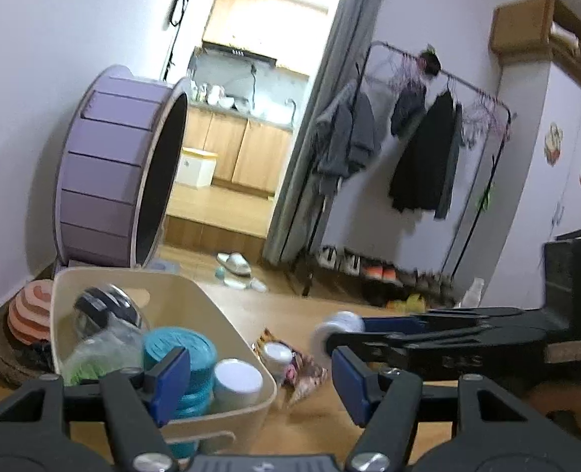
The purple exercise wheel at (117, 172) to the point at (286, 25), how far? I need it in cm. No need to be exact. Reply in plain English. The estimated distance from the point at (286, 25) to the purple exercise wheel at (117, 172) is 315 cm.
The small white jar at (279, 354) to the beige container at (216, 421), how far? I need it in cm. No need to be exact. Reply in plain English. The estimated distance from the beige container at (216, 421) to the small white jar at (279, 354) is 13 cm.
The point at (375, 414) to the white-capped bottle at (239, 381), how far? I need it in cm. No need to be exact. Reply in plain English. The estimated distance from the white-capped bottle at (239, 381) to the point at (375, 414) is 15 cm.
